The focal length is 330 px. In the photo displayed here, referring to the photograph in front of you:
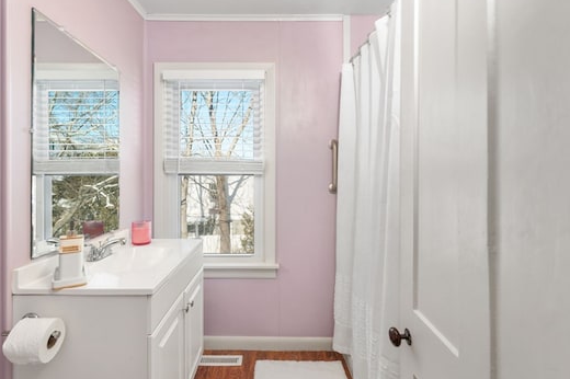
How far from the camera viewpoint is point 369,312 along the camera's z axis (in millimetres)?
1654

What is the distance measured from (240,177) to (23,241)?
142 centimetres

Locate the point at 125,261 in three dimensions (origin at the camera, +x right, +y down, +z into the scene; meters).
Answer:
(-0.84, 0.38, 1.68)

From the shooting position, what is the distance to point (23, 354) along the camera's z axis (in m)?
0.99

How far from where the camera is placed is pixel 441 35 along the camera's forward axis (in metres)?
0.78

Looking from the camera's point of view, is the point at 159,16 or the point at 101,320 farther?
the point at 159,16

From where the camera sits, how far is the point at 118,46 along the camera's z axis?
74.8 inches

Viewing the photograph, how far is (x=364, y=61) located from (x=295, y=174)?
0.87 metres

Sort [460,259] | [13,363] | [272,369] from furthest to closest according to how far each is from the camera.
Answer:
[272,369]
[13,363]
[460,259]

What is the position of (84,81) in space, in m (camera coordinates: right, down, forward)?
(-0.99, -0.53, 1.55)

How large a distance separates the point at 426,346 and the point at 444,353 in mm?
88

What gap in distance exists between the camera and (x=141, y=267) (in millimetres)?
1692

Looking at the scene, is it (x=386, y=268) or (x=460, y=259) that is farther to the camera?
(x=386, y=268)

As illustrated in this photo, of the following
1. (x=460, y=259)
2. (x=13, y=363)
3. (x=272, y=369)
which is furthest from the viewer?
(x=272, y=369)

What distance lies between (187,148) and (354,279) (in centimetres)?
143

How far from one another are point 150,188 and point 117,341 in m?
1.35

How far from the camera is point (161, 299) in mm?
1285

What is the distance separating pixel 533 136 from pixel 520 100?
0.22 ft

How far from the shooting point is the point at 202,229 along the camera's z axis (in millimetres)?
2418

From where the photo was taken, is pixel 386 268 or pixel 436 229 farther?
pixel 386 268

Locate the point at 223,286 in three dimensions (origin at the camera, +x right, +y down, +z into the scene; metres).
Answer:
(-0.46, 0.70, 2.37)

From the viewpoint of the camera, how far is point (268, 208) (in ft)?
7.69

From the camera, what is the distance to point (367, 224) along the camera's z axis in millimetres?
1736
